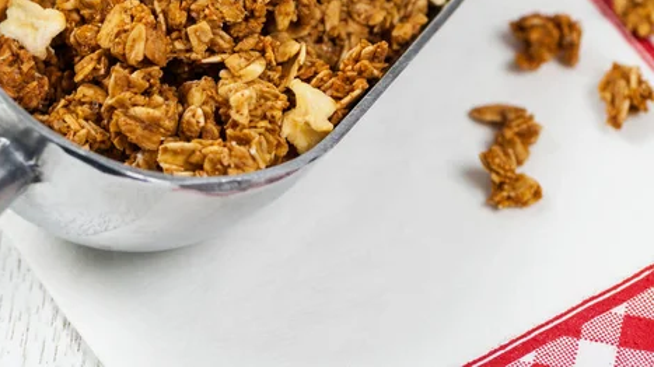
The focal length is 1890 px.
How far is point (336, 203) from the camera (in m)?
0.423
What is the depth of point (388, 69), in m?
0.403
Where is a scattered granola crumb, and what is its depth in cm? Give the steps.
Location: (509, 154)
Edges: (503, 105), (516, 206)
Span in pixels = √((516 - 503)² + (206 - 105)²) = 102 px
True span ≈ 2.3 cm
Distance = focal length · true span / span in pixels = 1890 · 2.3 / 102 = 42.6 cm
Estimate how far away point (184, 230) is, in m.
0.381
